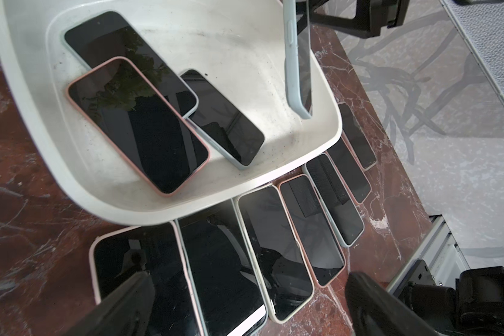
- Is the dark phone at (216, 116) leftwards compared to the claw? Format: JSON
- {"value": true}
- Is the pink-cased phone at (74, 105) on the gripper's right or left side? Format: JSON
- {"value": "left"}
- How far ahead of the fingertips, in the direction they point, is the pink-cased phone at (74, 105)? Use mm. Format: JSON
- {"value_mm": 147}
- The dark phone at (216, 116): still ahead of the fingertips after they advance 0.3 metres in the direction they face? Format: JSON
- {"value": false}
